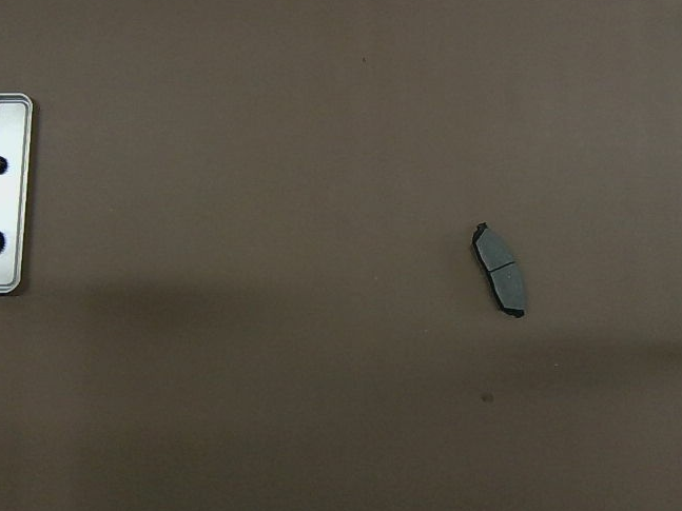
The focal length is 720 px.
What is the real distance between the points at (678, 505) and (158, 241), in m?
0.681
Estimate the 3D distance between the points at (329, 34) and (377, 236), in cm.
26.2
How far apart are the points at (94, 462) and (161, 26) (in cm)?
52.7
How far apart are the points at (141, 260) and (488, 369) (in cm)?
43.3
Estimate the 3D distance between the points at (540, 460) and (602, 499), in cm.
8.2
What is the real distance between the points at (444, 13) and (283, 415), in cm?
53.2
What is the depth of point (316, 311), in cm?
86.0
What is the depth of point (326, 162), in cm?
88.7
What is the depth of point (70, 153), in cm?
88.6
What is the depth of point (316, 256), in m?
0.870
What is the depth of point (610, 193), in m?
0.886
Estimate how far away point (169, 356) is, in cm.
85.3
